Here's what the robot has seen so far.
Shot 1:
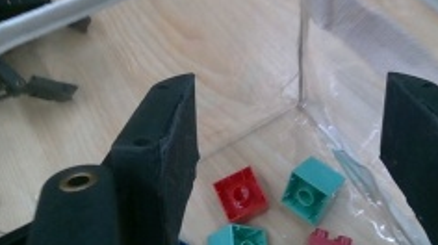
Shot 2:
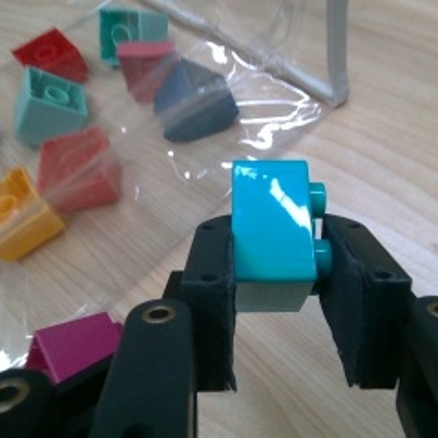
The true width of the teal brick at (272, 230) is 20 millimetres.
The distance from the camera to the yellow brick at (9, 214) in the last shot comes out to 183 millimetres.
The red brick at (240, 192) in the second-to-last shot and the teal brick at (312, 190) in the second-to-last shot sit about 53 millimetres from each other.
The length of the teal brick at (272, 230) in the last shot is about 41 millimetres.
